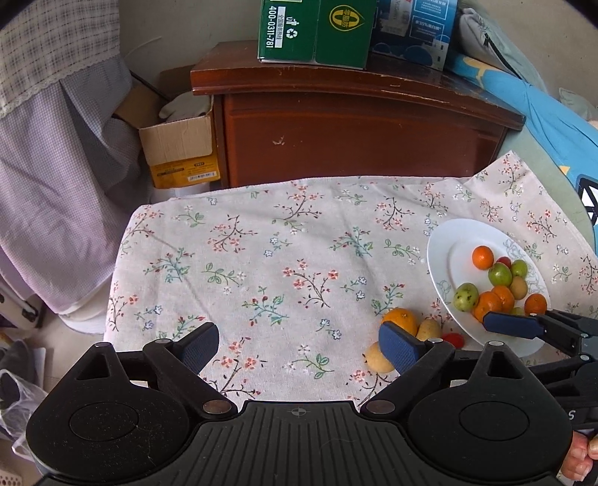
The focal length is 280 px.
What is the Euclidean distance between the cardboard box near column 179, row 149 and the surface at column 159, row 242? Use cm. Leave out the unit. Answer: 20.8
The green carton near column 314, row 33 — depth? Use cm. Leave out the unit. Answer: 21.3
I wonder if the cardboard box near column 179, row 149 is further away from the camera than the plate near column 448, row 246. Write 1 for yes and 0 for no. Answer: 1
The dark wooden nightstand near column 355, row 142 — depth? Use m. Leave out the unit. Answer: 0.336
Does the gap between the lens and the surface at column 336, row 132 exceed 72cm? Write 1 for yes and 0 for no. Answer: 0
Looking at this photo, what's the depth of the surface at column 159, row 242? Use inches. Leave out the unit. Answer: 11.5
